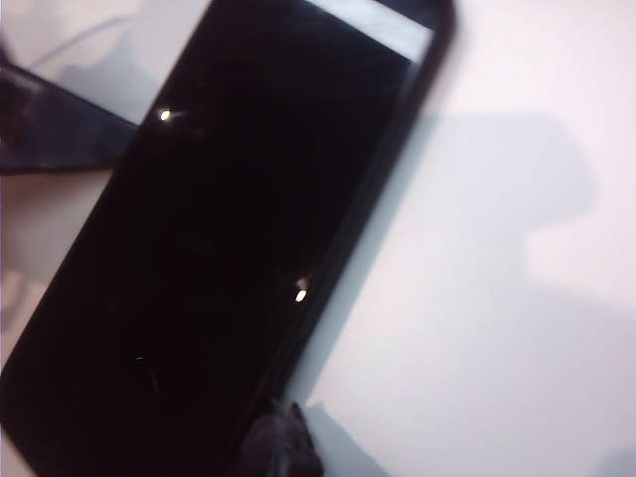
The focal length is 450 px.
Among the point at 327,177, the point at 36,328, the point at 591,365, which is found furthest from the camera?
the point at 36,328

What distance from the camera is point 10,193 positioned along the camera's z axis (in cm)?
17.9

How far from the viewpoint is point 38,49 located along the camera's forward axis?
0.662 ft

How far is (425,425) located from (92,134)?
0.422 feet

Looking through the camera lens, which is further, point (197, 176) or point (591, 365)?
point (197, 176)

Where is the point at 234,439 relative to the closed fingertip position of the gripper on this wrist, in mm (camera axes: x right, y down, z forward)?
(-11, 7, 3)

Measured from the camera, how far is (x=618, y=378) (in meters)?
0.081

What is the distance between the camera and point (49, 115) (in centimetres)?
13.8

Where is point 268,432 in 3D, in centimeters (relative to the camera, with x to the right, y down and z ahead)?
(-1.0, 3.7, 8.5)

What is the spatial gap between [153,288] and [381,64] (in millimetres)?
78

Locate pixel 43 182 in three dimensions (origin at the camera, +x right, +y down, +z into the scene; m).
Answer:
(-0.106, -0.021, 0.172)

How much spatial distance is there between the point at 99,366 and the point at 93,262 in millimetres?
27

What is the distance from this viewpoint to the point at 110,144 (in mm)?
146

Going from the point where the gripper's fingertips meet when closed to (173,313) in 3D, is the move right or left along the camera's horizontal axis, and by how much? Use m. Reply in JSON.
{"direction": "left", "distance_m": 0.027}

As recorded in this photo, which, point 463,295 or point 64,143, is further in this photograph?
point 64,143

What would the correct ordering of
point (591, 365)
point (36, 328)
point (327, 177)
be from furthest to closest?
point (36, 328) → point (327, 177) → point (591, 365)

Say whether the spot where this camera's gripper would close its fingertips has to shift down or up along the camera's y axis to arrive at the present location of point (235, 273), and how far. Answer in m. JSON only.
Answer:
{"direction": "up", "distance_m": 0.029}

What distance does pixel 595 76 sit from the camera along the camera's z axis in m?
0.097

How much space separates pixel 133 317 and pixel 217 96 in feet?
0.199

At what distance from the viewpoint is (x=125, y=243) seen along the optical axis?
4.69 inches

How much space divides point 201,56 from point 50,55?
0.373ft

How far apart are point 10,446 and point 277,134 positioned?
0.410 feet

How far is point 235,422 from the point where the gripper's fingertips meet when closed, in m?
0.012

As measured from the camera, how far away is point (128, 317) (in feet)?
0.373

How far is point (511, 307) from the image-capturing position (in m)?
0.091

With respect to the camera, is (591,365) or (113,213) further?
(113,213)

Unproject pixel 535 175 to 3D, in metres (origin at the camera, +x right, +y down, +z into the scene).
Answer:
(0.045, -0.013, 0.097)
